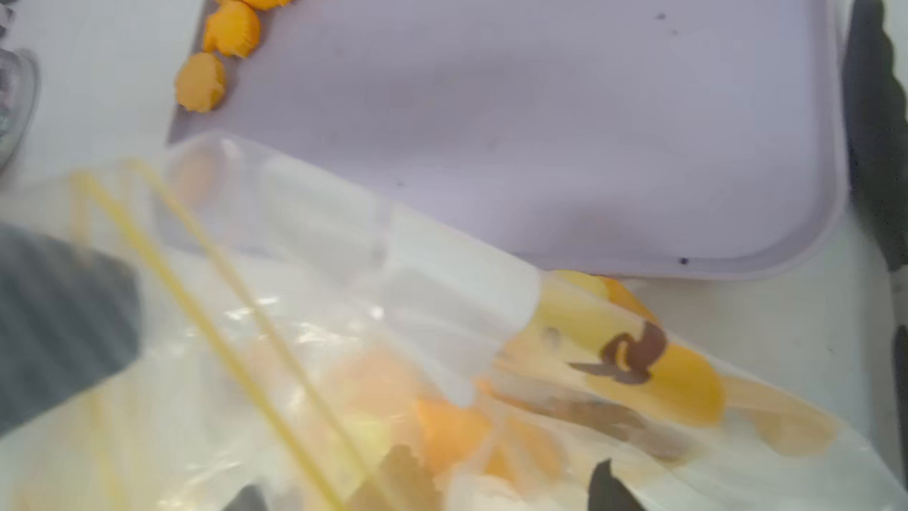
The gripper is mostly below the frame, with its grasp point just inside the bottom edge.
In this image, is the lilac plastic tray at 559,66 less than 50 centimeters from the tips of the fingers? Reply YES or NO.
YES.
